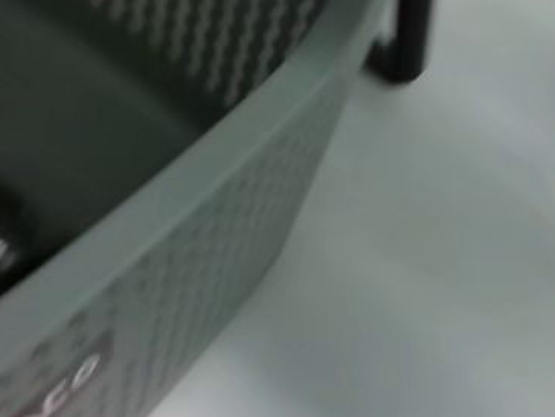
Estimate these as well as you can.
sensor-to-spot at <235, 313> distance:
0.342 metres.
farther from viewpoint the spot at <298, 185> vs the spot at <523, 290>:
The spot at <523, 290>.
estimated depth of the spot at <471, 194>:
0.418 metres.
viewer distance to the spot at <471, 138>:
0.442 metres.
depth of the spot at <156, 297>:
0.230 metres.
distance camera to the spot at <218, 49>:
0.359 metres.
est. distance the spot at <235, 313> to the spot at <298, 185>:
0.065 metres.
